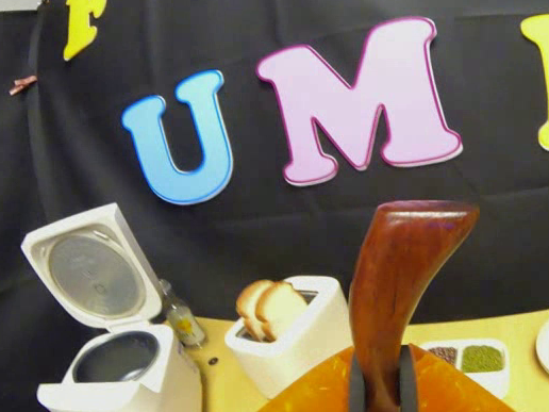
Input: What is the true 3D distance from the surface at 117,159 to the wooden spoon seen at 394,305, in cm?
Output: Around 94.3 centimetres, point to point.
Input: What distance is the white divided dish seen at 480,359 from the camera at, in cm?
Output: That's 40.0 centimetres.
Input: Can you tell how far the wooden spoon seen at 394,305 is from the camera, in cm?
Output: It's roughly 9.3 centimetres from the lens.
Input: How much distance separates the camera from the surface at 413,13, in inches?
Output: It's about 19.4 inches away.
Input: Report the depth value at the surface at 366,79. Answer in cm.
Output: Roughly 57.1 centimetres from the viewpoint.
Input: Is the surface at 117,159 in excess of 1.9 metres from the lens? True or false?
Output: false
